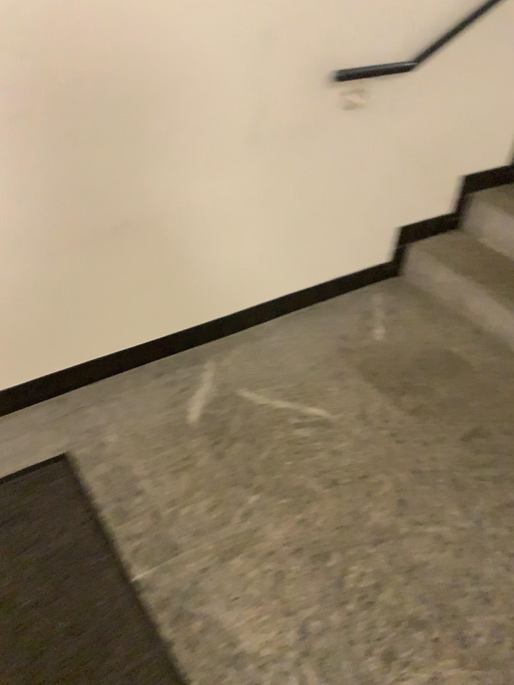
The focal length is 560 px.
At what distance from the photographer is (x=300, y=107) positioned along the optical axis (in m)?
1.70

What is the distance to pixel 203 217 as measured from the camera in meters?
1.75

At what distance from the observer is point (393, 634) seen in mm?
1285

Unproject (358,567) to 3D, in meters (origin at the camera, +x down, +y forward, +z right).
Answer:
(0.58, 1.41, 0.26)

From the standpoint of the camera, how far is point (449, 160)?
2217 millimetres

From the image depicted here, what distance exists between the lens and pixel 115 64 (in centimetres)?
135

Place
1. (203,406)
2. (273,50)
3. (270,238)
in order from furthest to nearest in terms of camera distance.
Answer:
(270,238) > (203,406) > (273,50)

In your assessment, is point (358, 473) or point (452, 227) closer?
point (358, 473)

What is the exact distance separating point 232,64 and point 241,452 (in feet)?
3.57

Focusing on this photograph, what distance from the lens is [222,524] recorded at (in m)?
1.49

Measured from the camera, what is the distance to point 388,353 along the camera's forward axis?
2066 millimetres

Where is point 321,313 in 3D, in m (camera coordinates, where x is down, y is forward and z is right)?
(-0.09, 2.24, 0.26)

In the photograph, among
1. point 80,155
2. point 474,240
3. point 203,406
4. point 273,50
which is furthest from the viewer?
point 474,240

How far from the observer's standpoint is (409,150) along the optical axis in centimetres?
206

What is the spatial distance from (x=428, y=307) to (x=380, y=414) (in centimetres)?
69

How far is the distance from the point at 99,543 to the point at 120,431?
0.38 m

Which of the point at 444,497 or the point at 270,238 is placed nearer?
the point at 444,497

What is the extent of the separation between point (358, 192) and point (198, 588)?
4.67ft

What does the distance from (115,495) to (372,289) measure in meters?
1.37

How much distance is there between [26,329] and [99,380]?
32 cm

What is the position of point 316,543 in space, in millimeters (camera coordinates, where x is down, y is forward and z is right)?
(538, 1456, 155)

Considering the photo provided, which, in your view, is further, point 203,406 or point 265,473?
point 203,406

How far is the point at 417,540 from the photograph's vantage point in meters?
1.47
